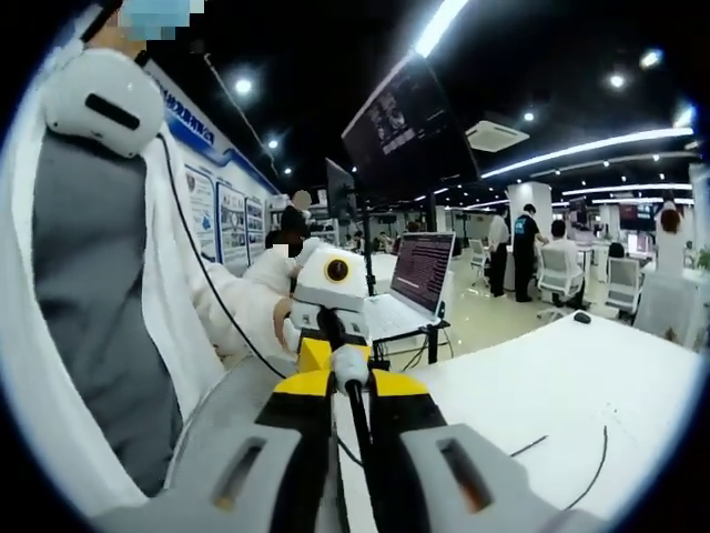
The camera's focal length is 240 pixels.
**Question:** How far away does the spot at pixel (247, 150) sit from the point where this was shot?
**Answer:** Approximately 138.6 in.

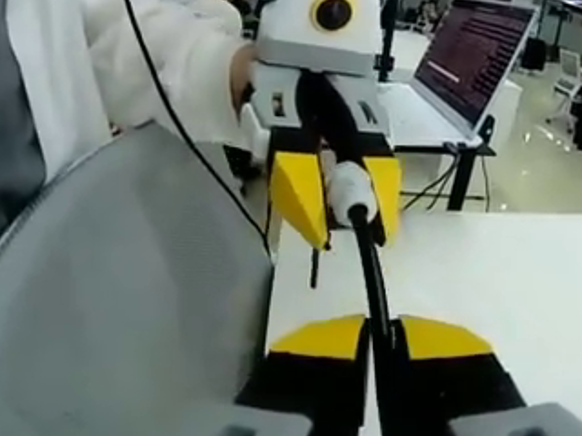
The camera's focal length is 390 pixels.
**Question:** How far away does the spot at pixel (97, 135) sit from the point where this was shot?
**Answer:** Approximately 11.8 in.

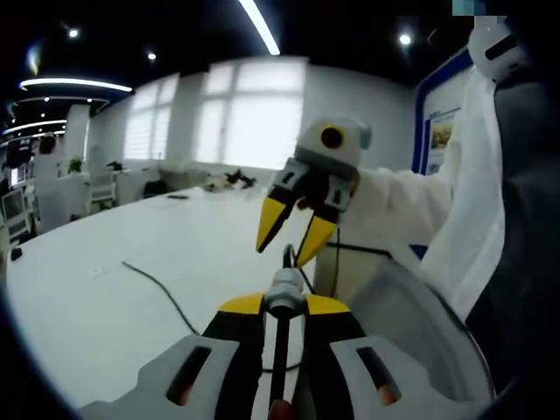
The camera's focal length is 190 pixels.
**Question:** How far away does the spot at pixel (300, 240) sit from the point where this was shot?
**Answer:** Approximately 32.7 in.

